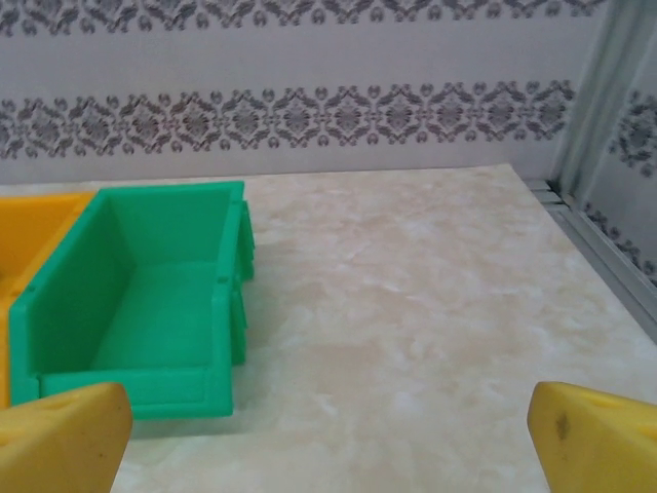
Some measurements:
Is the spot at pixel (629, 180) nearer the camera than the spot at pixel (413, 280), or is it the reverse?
spot at pixel (413, 280)
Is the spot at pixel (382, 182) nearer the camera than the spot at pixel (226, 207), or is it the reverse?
spot at pixel (226, 207)
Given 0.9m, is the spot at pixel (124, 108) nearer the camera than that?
Yes
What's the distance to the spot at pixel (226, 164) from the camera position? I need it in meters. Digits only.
0.505
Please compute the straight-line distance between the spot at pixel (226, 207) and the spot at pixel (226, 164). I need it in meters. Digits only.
0.186
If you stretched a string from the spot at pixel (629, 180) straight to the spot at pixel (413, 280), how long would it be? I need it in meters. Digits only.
0.278
